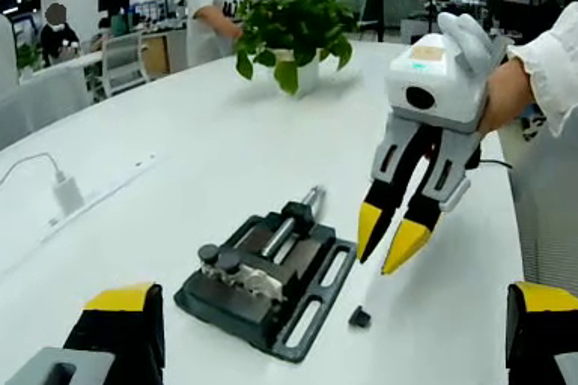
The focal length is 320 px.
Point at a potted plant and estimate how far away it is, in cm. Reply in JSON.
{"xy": [294, 38], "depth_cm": 74.5}
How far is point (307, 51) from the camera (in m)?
0.77
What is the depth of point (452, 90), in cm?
20.7
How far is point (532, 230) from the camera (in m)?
0.34
